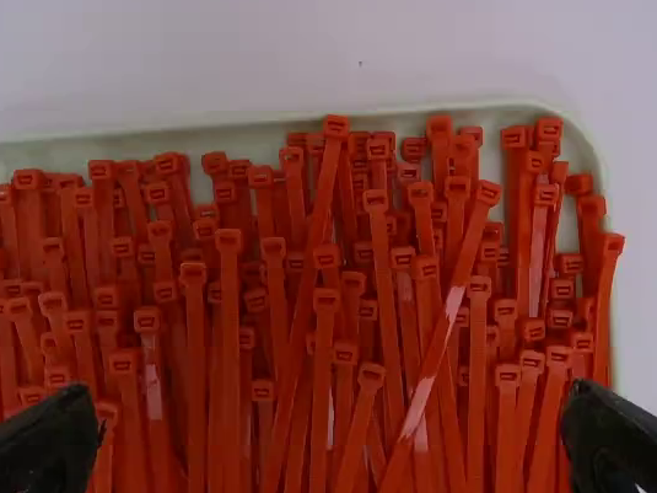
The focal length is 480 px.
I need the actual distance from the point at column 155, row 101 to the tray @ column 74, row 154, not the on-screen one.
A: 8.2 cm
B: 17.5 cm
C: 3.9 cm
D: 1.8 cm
C
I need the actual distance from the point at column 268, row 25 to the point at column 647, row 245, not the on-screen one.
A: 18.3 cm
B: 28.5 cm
A
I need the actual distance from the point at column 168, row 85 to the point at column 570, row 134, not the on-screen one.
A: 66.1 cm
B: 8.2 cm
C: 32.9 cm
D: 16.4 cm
D
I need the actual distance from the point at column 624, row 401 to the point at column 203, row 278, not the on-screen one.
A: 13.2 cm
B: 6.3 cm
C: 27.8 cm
A
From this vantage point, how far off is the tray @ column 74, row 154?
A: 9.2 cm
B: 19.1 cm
B
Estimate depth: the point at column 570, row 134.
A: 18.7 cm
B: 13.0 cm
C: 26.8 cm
A
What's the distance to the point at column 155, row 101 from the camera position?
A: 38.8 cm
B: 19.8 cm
B
